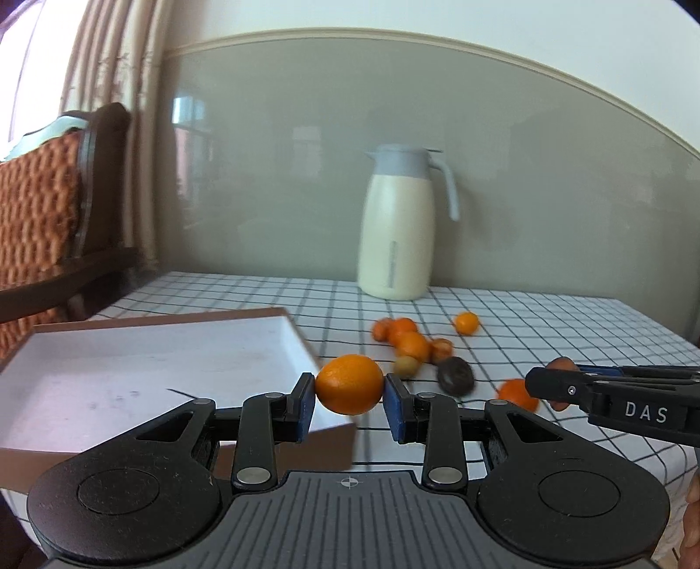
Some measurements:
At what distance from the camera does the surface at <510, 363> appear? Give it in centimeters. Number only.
36.8
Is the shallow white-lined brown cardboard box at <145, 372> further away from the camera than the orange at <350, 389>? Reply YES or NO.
YES
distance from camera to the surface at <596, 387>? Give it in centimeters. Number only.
10.3
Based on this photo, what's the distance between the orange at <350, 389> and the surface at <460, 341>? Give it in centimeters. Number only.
33.1
